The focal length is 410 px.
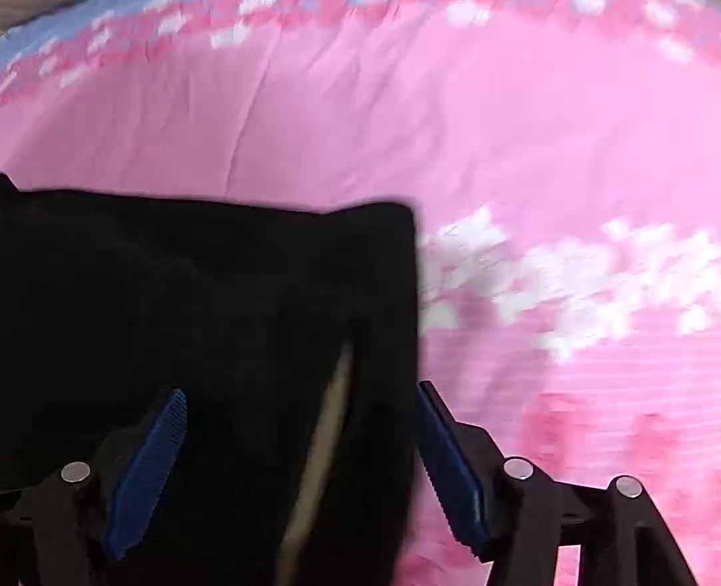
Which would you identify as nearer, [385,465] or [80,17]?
[385,465]

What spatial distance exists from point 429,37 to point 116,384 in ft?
0.912

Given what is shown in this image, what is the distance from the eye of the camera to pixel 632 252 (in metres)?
0.176

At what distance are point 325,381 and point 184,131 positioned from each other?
189mm

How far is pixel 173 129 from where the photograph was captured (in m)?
0.232

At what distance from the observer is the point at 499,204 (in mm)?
190

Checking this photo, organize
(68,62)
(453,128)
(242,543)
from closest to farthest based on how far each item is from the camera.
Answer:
(242,543) → (453,128) → (68,62)

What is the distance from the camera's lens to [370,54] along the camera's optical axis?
237 mm

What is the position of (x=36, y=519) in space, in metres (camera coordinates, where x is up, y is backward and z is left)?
(-0.043, -0.049, 0.058)

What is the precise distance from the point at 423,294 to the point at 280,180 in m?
0.094

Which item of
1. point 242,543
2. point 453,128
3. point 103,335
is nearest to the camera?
point 242,543

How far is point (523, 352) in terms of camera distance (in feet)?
0.554

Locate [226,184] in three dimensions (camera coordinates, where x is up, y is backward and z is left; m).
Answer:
(0.059, -0.208, 0.071)

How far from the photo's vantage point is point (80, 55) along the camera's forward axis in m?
0.307

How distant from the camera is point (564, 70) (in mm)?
215

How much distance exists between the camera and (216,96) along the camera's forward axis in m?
0.240

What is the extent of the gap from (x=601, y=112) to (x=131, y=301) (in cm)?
27.9

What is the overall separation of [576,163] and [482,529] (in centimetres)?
19.5

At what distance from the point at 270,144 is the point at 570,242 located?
0.549 feet

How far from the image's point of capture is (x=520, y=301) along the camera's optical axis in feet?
0.579

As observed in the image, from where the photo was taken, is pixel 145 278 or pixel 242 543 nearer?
pixel 242 543

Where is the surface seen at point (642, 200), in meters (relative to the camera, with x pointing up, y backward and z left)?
(0.048, -0.183, -0.158)
